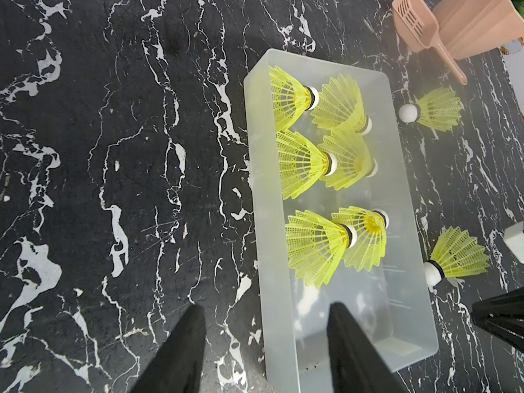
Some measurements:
For the pinched shuttlecock at [320, 240] to line up with the gripper, a person would need to move it in this view to the left.
The sideways direction that takes the gripper toward the frosted translucent storage box at [384, 294] is right.
